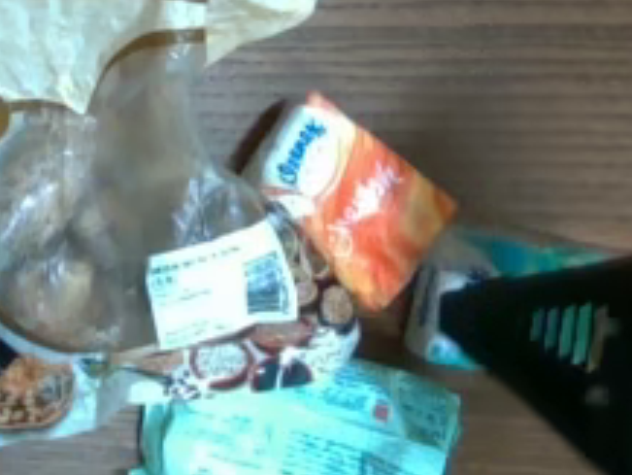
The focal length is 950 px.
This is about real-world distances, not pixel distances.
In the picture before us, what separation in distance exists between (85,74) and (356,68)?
0.130m

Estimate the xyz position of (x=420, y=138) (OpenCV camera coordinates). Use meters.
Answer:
(0.041, -0.041, 0.406)

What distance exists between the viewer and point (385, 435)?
0.358 meters

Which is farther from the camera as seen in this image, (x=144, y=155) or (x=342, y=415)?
(x=342, y=415)

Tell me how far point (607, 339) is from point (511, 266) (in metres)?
0.092

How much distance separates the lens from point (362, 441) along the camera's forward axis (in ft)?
1.167

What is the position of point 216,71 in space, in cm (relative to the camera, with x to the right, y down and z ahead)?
(-3.9, -6.4, 36.6)

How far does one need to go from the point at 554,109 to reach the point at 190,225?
0.199m

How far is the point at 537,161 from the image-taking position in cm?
43.0

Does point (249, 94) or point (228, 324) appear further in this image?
point (249, 94)

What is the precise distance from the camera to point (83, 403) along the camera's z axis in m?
0.320

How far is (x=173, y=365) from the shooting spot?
12.58 inches

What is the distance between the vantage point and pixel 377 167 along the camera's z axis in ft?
1.192

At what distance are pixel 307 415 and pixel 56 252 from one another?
0.110 m

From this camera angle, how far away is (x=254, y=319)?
318 millimetres

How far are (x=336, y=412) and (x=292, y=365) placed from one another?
0.030m

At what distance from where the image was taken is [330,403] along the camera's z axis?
0.352m

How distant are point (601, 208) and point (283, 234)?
18.1cm

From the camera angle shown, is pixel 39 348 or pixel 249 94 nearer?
pixel 39 348

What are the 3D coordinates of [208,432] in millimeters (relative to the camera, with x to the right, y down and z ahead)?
(-39, 70, 339)

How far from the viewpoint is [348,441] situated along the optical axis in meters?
0.354
